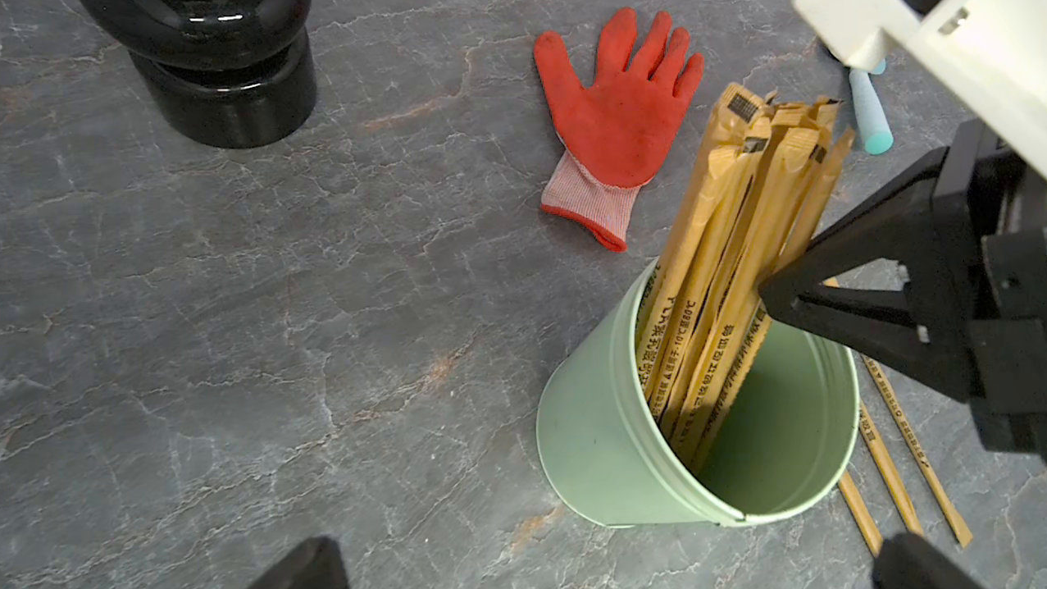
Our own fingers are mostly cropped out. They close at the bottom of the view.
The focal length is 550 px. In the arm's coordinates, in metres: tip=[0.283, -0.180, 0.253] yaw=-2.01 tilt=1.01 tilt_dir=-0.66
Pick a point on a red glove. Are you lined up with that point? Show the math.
Red glove: at (616, 109)
Going straight down, the gripper lands at: (454, 574)
Error right in the picture ≈ 0.089 m
Error up in the picture ≈ 0.306 m
Picture right, in the arm's axes = (cos(yaw), sin(yaw)) = (cos(-2.01), sin(-2.01)) = (-0.425, -0.905)
Picture up, in the arm's axes = (-sin(yaw), cos(yaw)) = (0.905, -0.425)
Move = error right × picture right + error up × picture up = 0.089 × (-0.425, -0.905) + 0.306 × (0.905, -0.425) = (0.239, -0.211) m
Target = tip + move = (0.283, -0.180) + (0.239, -0.211) = (0.522, -0.391) m
Length of the move = √(0.239² + (-0.211)²) = 0.319 m
Lined up (within 0.02 m)? 0.319 ≥ 0.02, so no
